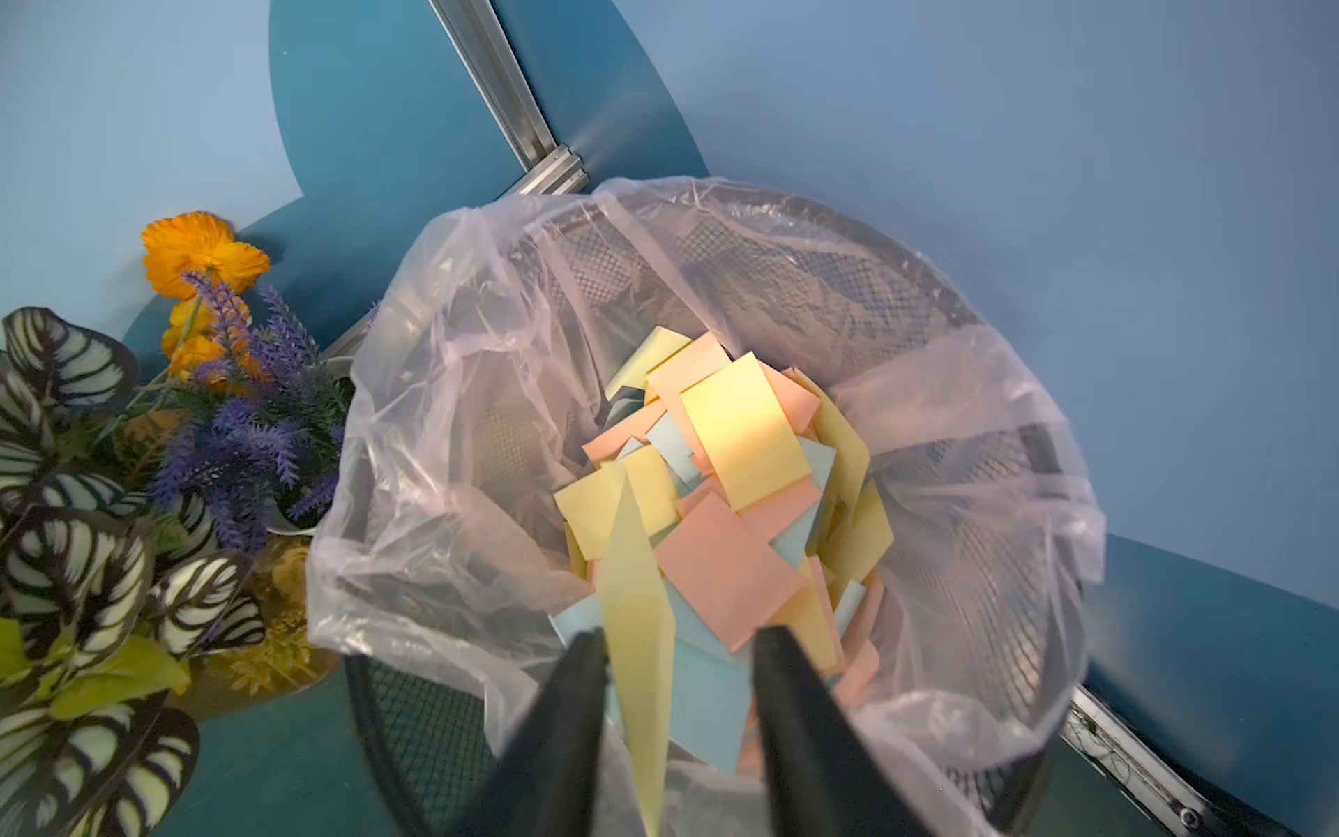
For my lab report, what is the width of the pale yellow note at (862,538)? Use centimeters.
roughly 2.6 cm

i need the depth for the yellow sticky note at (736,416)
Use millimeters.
Approximately 248 mm.

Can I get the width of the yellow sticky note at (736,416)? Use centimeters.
That'd be about 4.5 cm.

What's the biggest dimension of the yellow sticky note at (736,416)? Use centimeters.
It comes to about 6.6 cm.

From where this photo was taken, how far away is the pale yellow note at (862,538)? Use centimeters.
The pale yellow note at (862,538) sits about 23.2 cm away.

